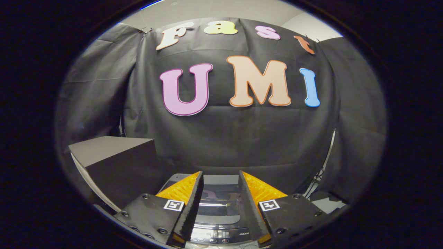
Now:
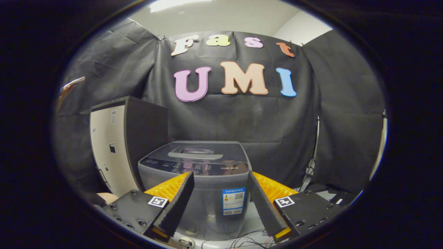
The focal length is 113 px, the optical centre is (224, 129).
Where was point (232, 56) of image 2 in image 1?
[242, 48]
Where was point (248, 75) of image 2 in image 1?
[267, 78]
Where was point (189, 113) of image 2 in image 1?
[185, 132]
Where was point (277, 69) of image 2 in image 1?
[300, 69]
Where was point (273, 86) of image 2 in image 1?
[297, 94]
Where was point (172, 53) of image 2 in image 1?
[158, 46]
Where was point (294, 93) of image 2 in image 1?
[318, 102]
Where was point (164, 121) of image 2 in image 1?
[152, 159]
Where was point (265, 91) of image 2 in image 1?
[288, 101]
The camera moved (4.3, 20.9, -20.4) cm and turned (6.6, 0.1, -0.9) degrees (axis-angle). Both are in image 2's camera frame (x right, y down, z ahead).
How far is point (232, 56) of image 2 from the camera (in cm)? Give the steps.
In image 1: (242, 48)
Lens distortion: too large to triangulate
Depth by eye ~ 71.6 cm
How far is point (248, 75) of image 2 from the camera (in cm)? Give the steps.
In image 1: (267, 78)
Lens distortion: too large to triangulate
Depth by eye ~ 71.7 cm
